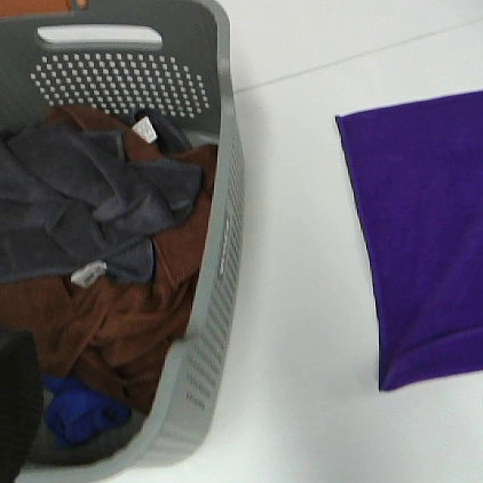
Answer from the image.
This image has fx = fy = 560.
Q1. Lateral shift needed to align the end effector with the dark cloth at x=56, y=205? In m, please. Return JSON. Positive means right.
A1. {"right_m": -0.181}

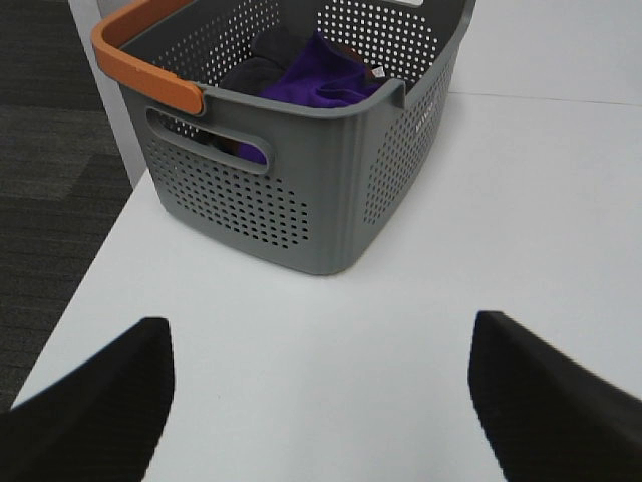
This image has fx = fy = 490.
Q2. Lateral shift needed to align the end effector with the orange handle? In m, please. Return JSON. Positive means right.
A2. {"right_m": -0.113}

